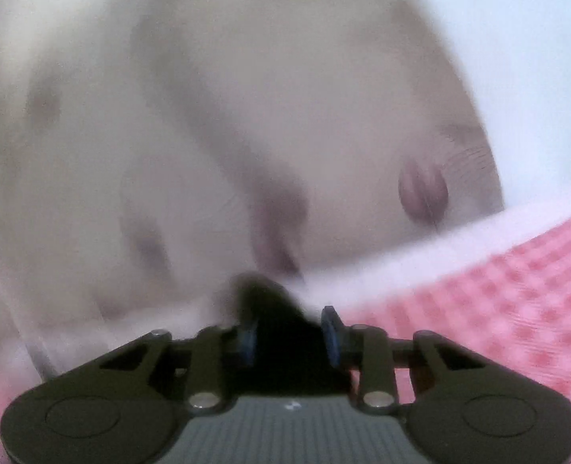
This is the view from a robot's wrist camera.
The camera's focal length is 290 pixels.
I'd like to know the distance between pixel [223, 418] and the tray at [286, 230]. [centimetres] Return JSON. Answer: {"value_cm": null}
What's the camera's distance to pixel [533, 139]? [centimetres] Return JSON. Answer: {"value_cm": 23.3}
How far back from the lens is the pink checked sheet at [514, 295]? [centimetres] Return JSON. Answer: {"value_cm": 16.3}
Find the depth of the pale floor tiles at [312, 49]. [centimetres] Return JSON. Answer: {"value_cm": null}
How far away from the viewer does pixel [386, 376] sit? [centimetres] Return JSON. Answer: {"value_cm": 6.2}
